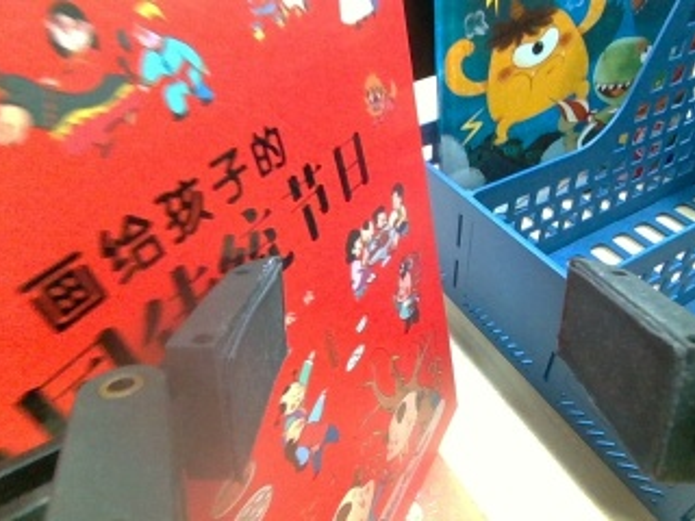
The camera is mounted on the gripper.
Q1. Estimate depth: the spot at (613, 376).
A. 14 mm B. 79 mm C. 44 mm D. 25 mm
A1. B. 79 mm

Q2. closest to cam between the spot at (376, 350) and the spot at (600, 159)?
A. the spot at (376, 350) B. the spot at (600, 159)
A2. A. the spot at (376, 350)

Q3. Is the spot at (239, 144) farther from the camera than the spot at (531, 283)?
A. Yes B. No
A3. B. No

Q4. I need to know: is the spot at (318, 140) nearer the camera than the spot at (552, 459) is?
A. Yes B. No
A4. A. Yes

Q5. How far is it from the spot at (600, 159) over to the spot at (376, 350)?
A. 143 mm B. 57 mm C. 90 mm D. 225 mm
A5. D. 225 mm

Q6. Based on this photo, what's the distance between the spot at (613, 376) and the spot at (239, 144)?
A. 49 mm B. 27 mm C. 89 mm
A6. C. 89 mm

